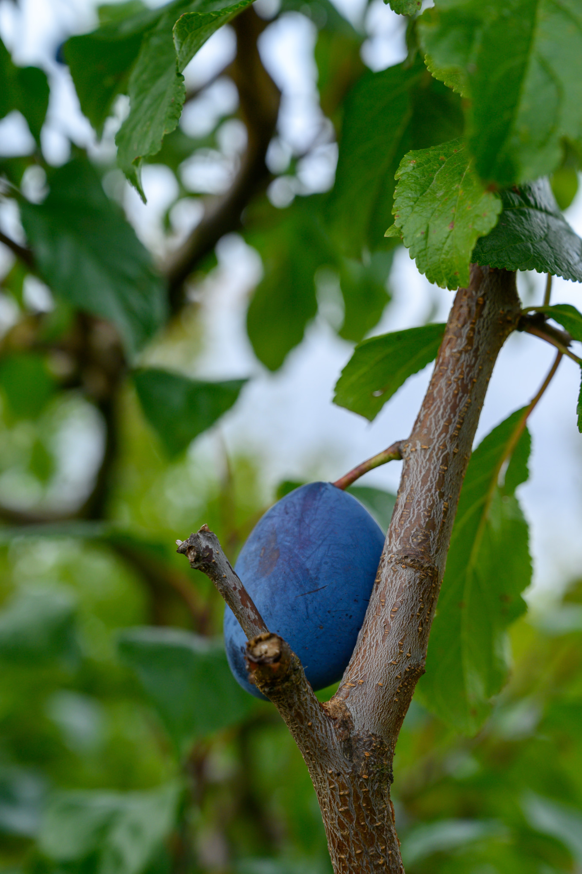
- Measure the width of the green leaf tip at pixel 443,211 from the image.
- ~23 millimeters
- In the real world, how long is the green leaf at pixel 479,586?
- ~71 millimeters
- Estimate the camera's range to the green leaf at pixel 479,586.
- ~215 millimeters
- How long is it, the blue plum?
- ~42 millimeters
